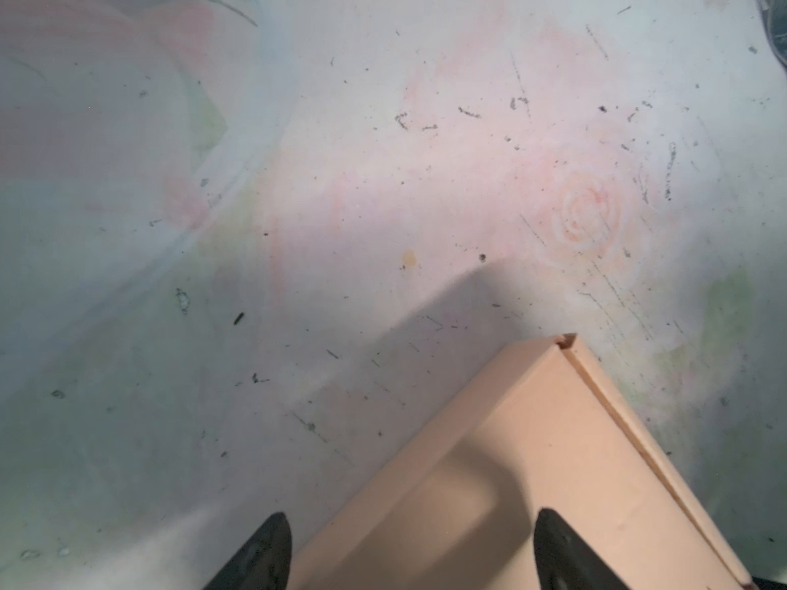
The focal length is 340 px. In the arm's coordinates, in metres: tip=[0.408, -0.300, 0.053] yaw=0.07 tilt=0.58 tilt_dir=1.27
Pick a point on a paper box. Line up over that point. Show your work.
Paper box: at (541, 444)
Where the gripper would land: (407, 526)
Offset right in the picture ≈ 0.040 m
Offset up in the picture ≈ 0.018 m
Picture right, in the arm's axes = (cos(yaw), sin(yaw)) = (cos(0.07), sin(0.07)) = (0.998, 0.070)
Picture up, in the arm's axes = (-sin(yaw), cos(yaw)) = (-0.070, 0.998)
Move = offset right · picture right + offset up · picture up = 0.040 · (0.998, 0.070) + 0.018 · (-0.070, 0.998) = (0.039, 0.021) m
Target = tip + move = (0.408, -0.300) + (0.039, 0.021) = (0.447, -0.279) m
Length of the move = √(0.039² + 0.021²) = 0.044 m
Lined up before moving (within 0.02 m)? 0.044 ≥ 0.02, so no
